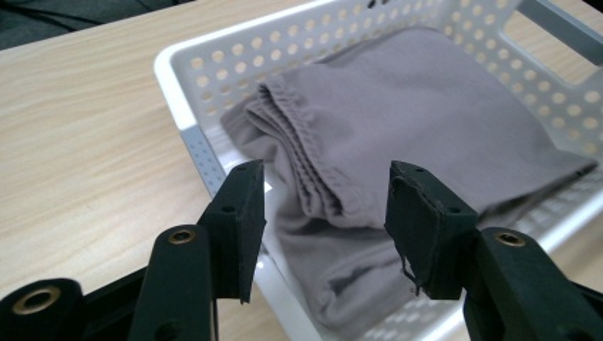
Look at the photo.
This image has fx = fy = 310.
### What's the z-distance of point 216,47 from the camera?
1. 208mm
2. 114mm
1.

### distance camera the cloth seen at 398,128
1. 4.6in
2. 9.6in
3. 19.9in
2.

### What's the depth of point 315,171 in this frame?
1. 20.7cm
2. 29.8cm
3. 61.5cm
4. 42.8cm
1.

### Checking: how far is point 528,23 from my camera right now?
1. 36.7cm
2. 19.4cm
1.

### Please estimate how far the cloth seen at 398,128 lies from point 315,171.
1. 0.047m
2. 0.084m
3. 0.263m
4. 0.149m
2.

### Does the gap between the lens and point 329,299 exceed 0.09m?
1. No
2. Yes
2.

